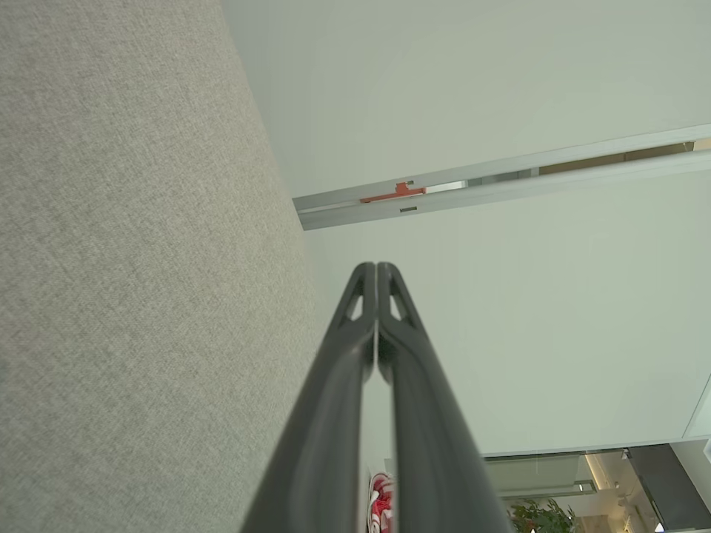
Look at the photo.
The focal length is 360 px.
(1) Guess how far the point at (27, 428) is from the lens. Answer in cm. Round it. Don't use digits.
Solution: thirteen centimetres
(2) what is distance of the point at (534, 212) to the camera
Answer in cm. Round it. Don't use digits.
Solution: seventy-one centimetres
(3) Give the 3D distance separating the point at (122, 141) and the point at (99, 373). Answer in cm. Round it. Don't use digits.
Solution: twelve centimetres
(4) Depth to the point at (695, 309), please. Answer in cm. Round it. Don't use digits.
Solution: seventy-nine centimetres
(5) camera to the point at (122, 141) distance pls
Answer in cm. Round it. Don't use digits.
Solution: nineteen centimetres
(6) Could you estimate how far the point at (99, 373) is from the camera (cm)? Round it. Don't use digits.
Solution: sixteen centimetres
